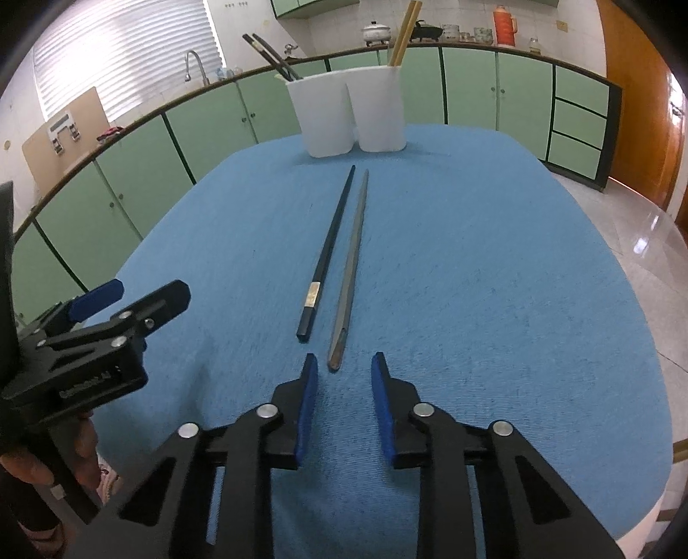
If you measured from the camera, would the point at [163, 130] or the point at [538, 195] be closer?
The point at [538, 195]
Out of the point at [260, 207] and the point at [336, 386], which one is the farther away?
The point at [260, 207]
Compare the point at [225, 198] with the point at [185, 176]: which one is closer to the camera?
The point at [225, 198]
